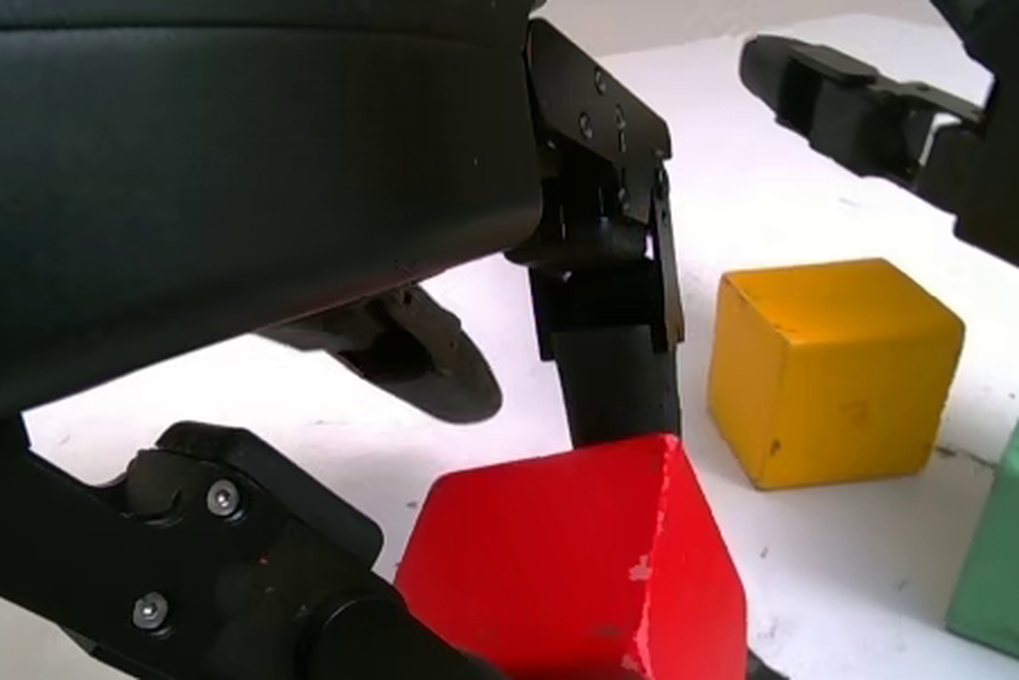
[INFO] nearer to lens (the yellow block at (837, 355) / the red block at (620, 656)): red block
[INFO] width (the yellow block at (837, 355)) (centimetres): 6.4
